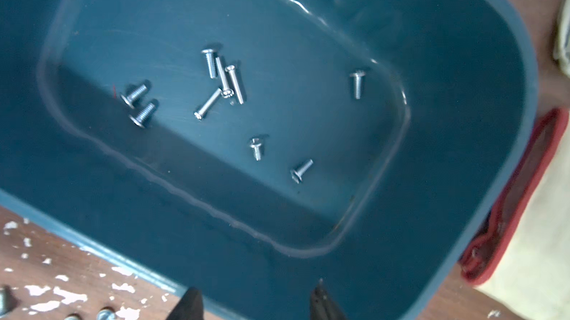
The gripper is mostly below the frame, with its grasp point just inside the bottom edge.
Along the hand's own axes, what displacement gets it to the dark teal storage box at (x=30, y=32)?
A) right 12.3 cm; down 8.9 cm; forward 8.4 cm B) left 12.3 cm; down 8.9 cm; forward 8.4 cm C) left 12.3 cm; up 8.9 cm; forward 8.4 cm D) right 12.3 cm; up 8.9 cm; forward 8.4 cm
C
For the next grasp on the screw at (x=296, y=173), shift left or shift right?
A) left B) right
B
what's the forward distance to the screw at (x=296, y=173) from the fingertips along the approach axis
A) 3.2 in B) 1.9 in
A
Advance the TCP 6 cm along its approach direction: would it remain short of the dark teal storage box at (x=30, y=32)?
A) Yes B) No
A
